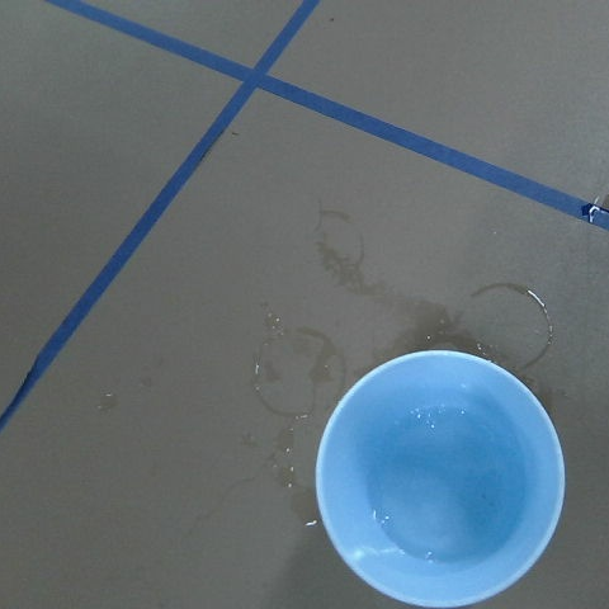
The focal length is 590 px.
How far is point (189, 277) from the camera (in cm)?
31.5
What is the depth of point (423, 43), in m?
0.341
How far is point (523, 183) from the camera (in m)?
0.302
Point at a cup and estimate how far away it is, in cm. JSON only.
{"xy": [442, 463], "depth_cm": 25.5}
